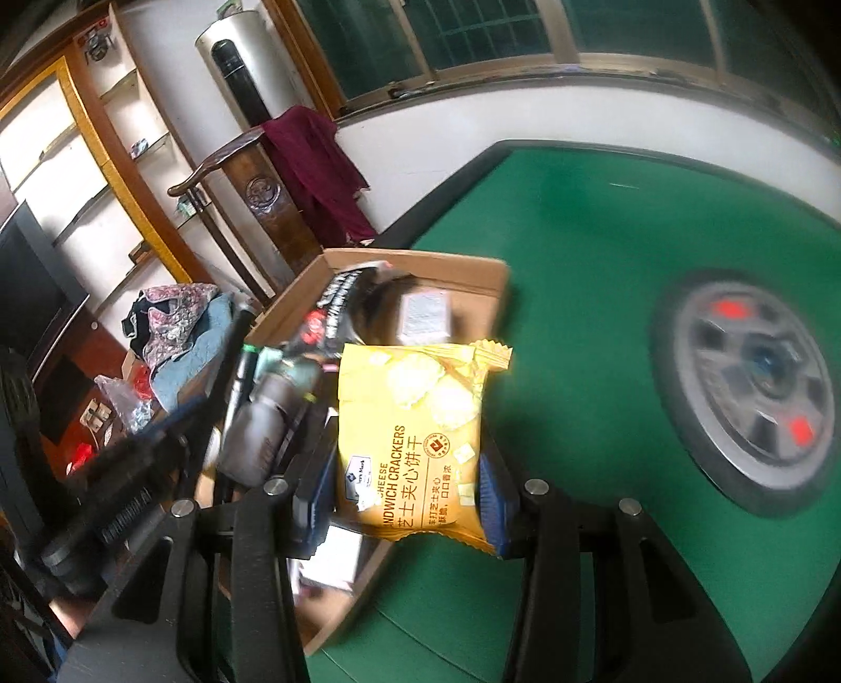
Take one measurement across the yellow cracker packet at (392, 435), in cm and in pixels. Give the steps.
Physical span ≈ 4.3 cm
Edges: (339, 431), (480, 444)
Span in pixels = √((480 − 339)² + (444 − 431)²) = 142 px
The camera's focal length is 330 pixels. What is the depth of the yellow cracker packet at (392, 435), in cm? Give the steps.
Distance = focal length × physical span / span in pixels = 330 × 4.3 / 142 = 10.0 cm
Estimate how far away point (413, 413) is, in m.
0.098
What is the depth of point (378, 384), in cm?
10.5
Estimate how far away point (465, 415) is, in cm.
9.6
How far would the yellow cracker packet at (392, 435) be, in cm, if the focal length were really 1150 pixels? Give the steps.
Distance = focal length × physical span / span in pixels = 1150 × 4.3 / 142 = 34.8 cm
